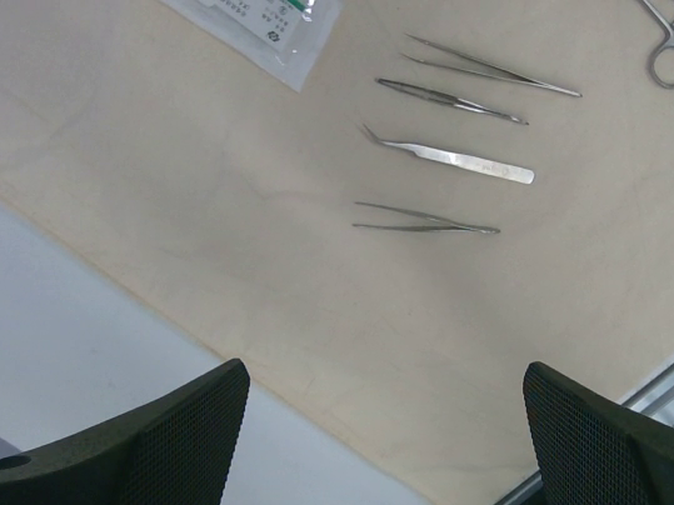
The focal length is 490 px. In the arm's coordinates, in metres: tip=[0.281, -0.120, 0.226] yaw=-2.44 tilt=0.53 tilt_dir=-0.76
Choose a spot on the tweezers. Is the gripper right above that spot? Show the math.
Tweezers: at (445, 224)
Going straight down, the gripper lands at: (405, 233)
Offset right in the picture ≈ 0.028 m
Offset up in the picture ≈ 0.007 m
Picture right, in the arm's axes = (cos(yaw), sin(yaw)) = (cos(-2.44), sin(-2.44)) = (-0.764, -0.645)
Picture up, in the arm's axes = (-sin(yaw), cos(yaw)) = (0.645, -0.764)
Move = offset right · picture right + offset up · picture up = 0.028 · (-0.764, -0.645) + 0.007 · (0.645, -0.764) = (-0.017, -0.023) m
Target = tip + move = (0.281, -0.120) + (-0.017, -0.023) = (0.264, -0.143) m
Length of the move = √((-0.017)² + (-0.023)²) = 0.029 m
Lined up (within 0.02 m)? 0.029 ≥ 0.02, so no
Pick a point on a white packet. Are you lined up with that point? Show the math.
White packet: at (281, 34)
Going straight down, the gripper lands at: (405, 233)
Offset right in the picture ≈ -0.081 m
Offset up in the picture ≈ 0.127 m
Picture right, in the arm's axes = (cos(yaw), sin(yaw)) = (cos(-2.44), sin(-2.44)) = (-0.764, -0.645)
Picture up, in the arm's axes = (-sin(yaw), cos(yaw)) = (0.645, -0.764)
Move = offset right · picture right + offset up · picture up = -0.081 · (-0.764, -0.645) + 0.127 · (0.645, -0.764) = (0.144, -0.045) m
Target = tip + move = (0.281, -0.120) + (0.144, -0.045) = (0.425, -0.165) m
Length of the move = √(0.144² + (-0.045)²) = 0.151 m
Lined up (within 0.02 m)? 0.151 ≥ 0.02, so no
